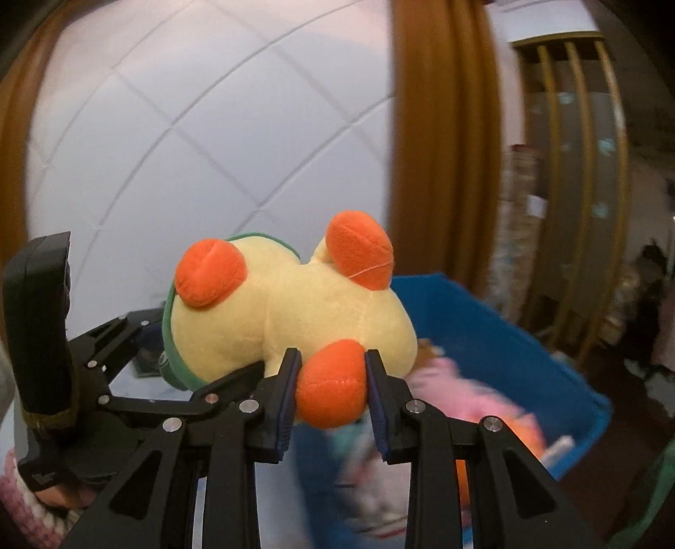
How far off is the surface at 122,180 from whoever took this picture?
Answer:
59.3 cm
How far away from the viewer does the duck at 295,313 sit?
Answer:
13.2 cm
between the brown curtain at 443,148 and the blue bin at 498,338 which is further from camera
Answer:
the brown curtain
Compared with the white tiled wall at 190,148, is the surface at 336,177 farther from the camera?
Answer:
yep
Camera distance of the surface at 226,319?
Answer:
13.2 cm
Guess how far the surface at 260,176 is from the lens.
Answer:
74.9 cm
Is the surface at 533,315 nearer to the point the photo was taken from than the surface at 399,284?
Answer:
nope
